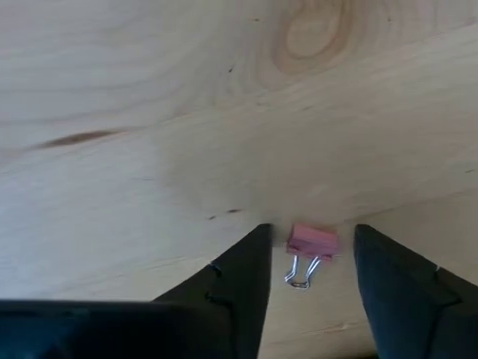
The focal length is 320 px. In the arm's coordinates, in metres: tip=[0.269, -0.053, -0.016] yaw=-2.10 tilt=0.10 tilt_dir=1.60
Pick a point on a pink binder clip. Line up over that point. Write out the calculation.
Pink binder clip: at (312, 239)
Spot straight below the gripper: (314, 239)
Error right in the image ≈ -0.001 m
Error up in the image ≈ 0.004 m
Image right, in the arm's axes = (cos(yaw), sin(yaw)) = (cos(-2.10), sin(-2.10)) = (-0.505, -0.863)
Image up, in the arm's axes = (-sin(yaw), cos(yaw)) = (0.863, -0.505)
Move = error right × image right + error up × image up = -0.001 × (-0.505, -0.863) + 0.004 × (0.863, -0.505) = (0.004, -0.001) m
Goal = tip + move = (0.269, -0.053) + (0.004, -0.001) = (0.273, -0.054) m
Distance to move = √(0.004² + (-0.001)²) = 0.004 m
Already lined up (within 0.02 m)? 0.004 < 0.02, so yes
